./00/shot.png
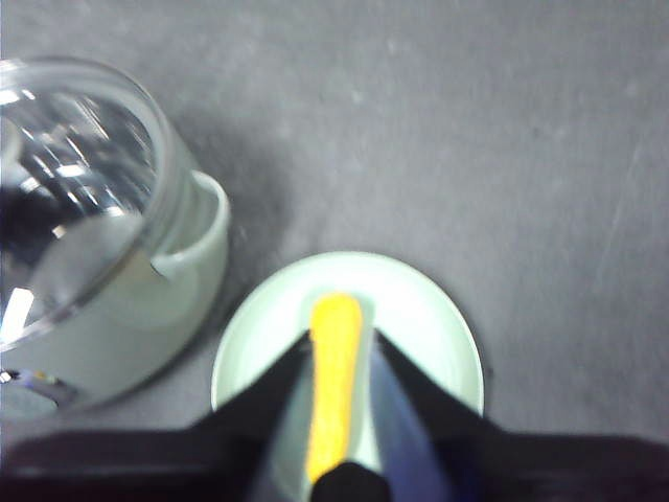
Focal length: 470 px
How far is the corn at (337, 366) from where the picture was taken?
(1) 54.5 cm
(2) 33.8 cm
2
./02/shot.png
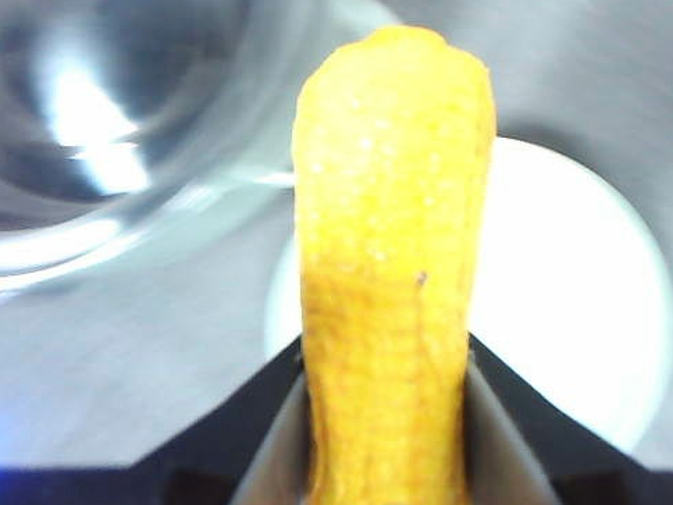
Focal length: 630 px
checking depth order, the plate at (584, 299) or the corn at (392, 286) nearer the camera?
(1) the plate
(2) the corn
2
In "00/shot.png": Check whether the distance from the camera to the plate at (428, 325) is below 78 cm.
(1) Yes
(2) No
1
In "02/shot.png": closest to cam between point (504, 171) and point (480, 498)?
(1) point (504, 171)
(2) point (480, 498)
2
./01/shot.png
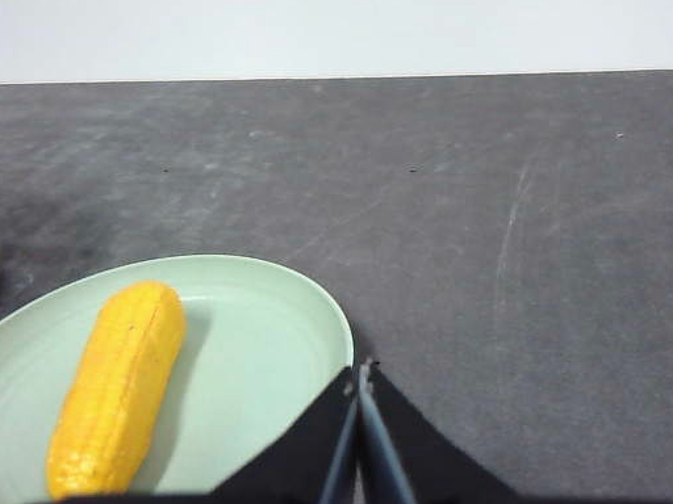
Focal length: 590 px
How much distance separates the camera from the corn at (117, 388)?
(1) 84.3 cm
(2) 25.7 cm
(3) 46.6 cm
2
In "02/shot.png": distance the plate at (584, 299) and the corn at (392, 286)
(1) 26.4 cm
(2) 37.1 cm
1
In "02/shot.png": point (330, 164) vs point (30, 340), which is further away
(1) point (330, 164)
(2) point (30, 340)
2
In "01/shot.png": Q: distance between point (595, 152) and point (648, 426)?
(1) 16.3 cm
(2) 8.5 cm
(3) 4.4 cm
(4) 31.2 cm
4
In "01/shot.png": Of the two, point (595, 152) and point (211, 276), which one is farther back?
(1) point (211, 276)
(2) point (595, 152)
2
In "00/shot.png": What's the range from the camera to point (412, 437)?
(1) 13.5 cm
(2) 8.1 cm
2
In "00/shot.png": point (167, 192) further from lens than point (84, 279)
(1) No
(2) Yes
1
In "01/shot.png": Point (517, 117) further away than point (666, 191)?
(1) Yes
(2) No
1
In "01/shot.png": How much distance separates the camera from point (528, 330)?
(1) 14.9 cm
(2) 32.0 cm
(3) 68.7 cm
2
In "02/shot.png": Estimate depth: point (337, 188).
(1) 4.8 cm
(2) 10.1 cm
2
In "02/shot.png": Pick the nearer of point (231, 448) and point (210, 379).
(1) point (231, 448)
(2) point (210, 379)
1
